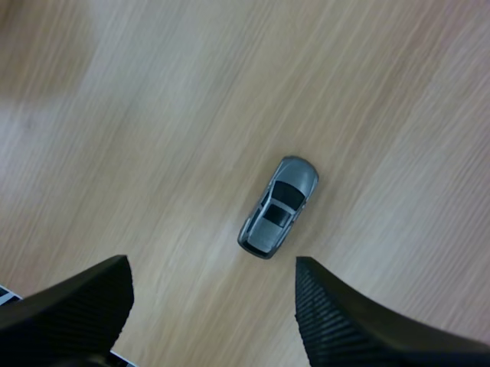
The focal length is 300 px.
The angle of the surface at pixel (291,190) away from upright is 69 deg.
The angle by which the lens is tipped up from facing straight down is 8 deg.
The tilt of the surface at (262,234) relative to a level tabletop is 6 deg.
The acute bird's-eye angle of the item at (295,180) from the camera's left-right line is 60 deg.
